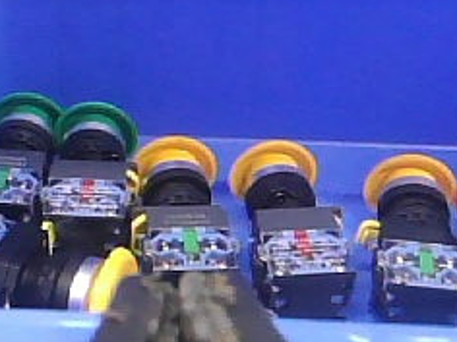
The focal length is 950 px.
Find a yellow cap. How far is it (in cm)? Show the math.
Pixel: (275, 153)
Opposite edges: (230, 173), (314, 158)
Apparent size = sqrt((314 - 230)^2 + (173 - 158)^2) = 85 px
Real size: about 3.7 cm
Depth = focal length * real size / apparent size = 950 * 3.7 / 85 = 41.4 cm
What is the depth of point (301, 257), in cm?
35.7
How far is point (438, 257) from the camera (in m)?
0.365
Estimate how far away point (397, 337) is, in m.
0.138
